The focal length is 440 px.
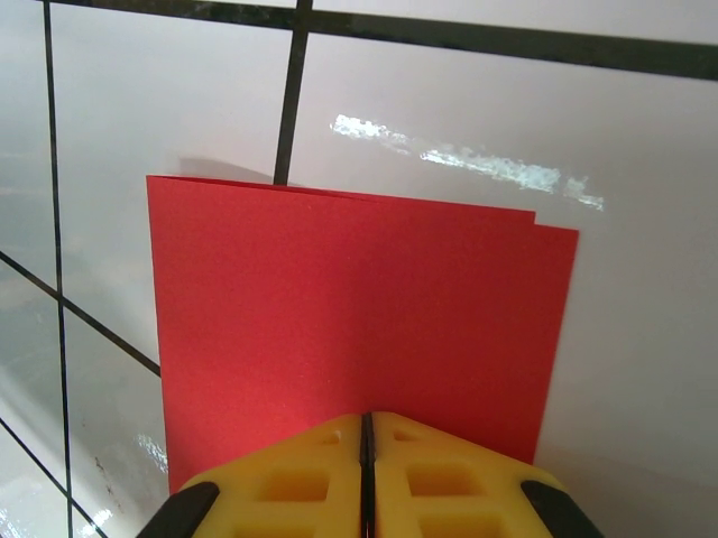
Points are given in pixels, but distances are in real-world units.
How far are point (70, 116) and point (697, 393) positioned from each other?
6.67 inches

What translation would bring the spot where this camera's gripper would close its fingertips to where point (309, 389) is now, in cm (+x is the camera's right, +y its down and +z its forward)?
(-1.3, -0.9, 0.5)

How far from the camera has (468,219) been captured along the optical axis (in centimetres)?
7.3

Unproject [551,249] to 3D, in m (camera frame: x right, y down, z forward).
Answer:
(0.030, -0.004, 0.068)

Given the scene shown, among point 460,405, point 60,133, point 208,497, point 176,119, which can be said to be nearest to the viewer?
point 208,497

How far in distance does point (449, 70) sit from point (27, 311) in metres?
0.197

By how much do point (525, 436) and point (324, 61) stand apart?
0.253 ft

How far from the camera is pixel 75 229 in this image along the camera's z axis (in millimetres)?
148

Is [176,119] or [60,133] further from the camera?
[60,133]

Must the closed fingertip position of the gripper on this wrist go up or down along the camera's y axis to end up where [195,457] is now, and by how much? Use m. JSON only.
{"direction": "down", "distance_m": 0.019}

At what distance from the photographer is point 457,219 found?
0.074 meters

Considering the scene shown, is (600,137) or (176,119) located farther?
(176,119)

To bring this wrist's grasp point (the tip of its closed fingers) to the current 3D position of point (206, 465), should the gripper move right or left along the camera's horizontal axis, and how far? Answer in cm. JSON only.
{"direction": "left", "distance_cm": 4.6}

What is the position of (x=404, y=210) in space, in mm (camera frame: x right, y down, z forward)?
(8, -11, 79)

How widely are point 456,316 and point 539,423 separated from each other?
2.2 centimetres

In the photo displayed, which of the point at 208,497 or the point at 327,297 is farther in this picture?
the point at 327,297

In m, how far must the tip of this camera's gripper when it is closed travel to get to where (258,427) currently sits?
0.032

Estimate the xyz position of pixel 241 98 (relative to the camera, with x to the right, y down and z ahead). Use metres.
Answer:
(-0.026, -0.038, 0.096)

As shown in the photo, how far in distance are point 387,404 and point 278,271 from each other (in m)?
0.036

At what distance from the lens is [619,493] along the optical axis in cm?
7.0

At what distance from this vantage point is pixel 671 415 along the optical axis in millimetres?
64

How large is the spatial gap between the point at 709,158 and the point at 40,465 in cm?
27.3

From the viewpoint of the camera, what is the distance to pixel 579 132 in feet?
0.206

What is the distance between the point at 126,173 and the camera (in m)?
0.126

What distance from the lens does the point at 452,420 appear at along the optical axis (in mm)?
82

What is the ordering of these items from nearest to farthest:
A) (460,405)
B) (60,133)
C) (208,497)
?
(208,497) → (460,405) → (60,133)

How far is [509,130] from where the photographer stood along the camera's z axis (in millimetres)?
68
